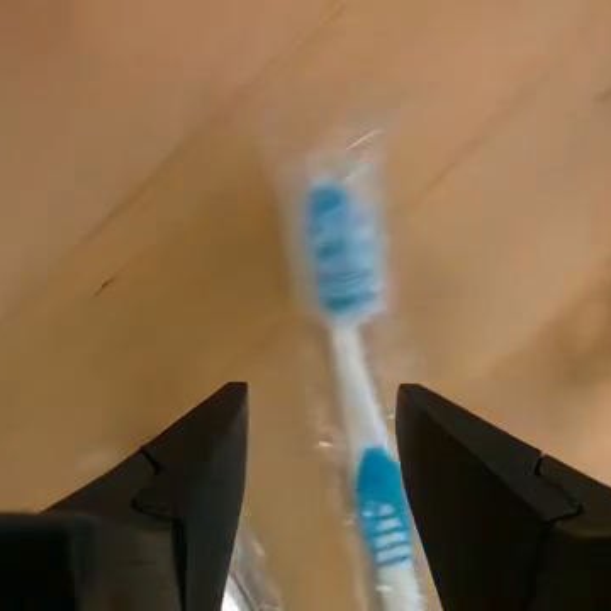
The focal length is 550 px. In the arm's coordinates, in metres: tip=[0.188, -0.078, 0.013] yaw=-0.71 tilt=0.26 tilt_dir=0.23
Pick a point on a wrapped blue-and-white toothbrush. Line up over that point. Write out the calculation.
Wrapped blue-and-white toothbrush: at (341, 323)
Where the gripper would land: (294, 372)
Gap right in the image ≈ 0.012 m
Gap up in the image ≈ 0.012 m
Image right, in the arm's axes = (cos(yaw), sin(yaw)) = (cos(-0.71), sin(-0.71)) = (0.758, -0.652)
Image up, in the arm's axes = (-sin(yaw), cos(yaw)) = (0.652, 0.758)
Move = gap right * image right + gap up * image up = 0.012 * (0.758, -0.652) + 0.012 * (0.652, 0.758) = (0.017, 0.001) m
Target = tip + move = (0.188, -0.078) + (0.017, 0.001) = (0.205, -0.077) m
Length of the move = sqrt(0.017^2 + 0.001^2) = 0.017 m
Lined up before the move (within 0.02 m)? 0.017 < 0.02, so yes
